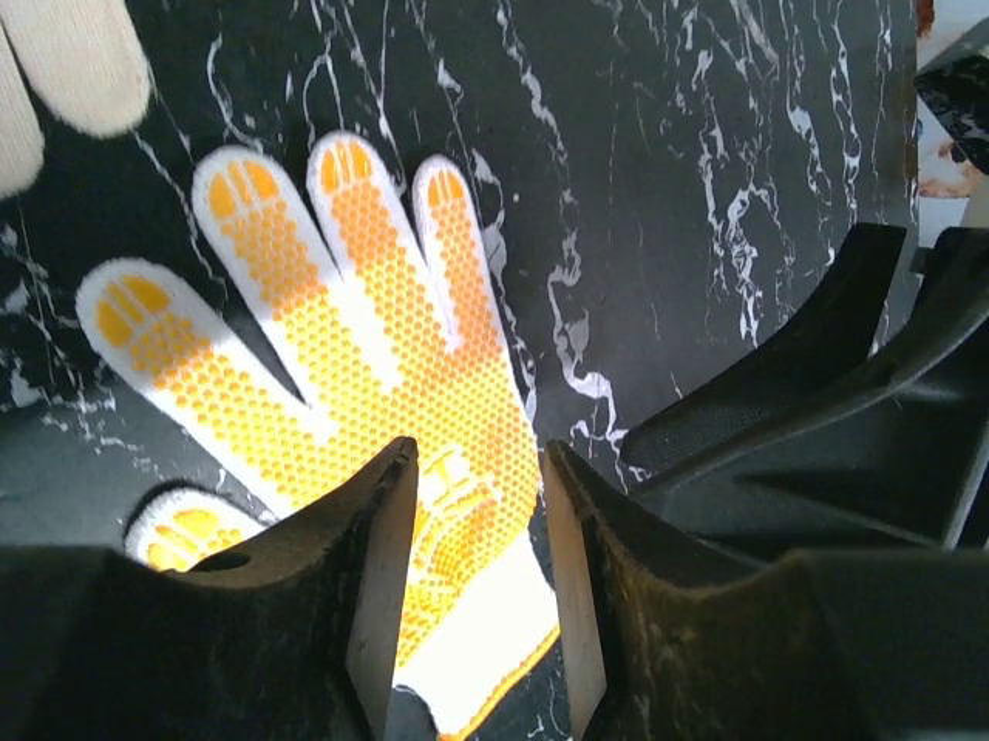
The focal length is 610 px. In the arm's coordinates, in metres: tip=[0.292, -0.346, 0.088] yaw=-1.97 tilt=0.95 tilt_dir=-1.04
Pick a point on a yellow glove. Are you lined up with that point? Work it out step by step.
Yellow glove: pixel (387, 335)
Where the gripper would land if lowered straight down: (350, 405)
Offset right in the image ≈ 0.013 m
Offset up in the image ≈ 0.023 m
Image right, in the arm's axes = (cos(yaw), sin(yaw)) = (cos(-1.97), sin(-1.97)) = (-0.389, -0.921)
Image up, in the arm's axes = (-sin(yaw), cos(yaw)) = (0.921, -0.389)
Move = offset right × image right + offset up × image up = 0.013 × (-0.389, -0.921) + 0.023 × (0.921, -0.389) = (0.016, -0.021) m
New position = tip + move = (0.292, -0.346) + (0.016, -0.021) = (0.308, -0.367) m
Distance to move = √(0.016² + (-0.021)²) = 0.026 m
Lined up (within 0.02 m)? 0.026 ≥ 0.02, so no
